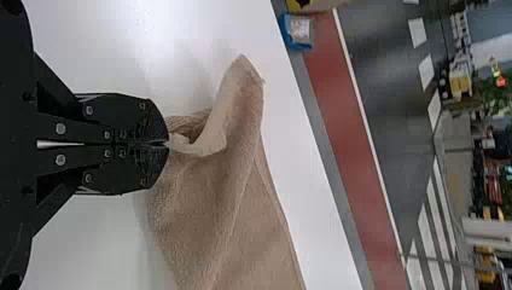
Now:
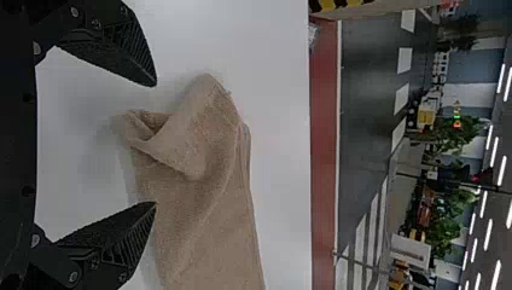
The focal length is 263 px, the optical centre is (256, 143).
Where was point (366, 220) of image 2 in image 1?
[426, 211]
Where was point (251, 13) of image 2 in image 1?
out of view
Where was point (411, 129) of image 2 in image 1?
[447, 101]
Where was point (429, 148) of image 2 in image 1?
[475, 115]
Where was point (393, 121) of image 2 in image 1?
[424, 97]
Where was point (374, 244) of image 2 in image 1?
[445, 235]
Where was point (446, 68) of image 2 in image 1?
[467, 28]
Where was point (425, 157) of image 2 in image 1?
[474, 126]
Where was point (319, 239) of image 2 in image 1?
[378, 242]
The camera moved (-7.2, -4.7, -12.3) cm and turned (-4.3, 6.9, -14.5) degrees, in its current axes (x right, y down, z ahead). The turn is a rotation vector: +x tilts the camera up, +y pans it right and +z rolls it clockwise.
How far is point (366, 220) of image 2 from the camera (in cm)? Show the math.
Match in image 1: (426, 211)
Lens distortion: small
With the camera's turn undone = (426, 211) rotated by (4.3, -6.9, 14.5) degrees = (364, 220)
Disparity in x = 364 - 366 = -2 px, too small to triangulate
Depth by eye ~ 488.8 cm
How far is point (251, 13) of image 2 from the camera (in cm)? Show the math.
Match in image 1: out of view, so can't triangulate
Depth by eye ~ 37.7 cm
